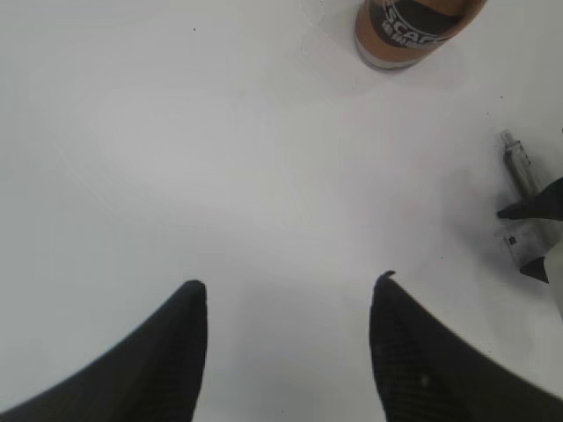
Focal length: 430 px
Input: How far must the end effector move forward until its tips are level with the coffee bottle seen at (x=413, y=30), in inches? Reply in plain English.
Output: Projected onto the approach axis, the distance from the fingertips to the coffee bottle seen at (x=413, y=30) comes to 6.6 in.
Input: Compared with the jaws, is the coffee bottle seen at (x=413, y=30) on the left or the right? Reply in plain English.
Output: With respect to the fingers, the coffee bottle seen at (x=413, y=30) is located on the right.
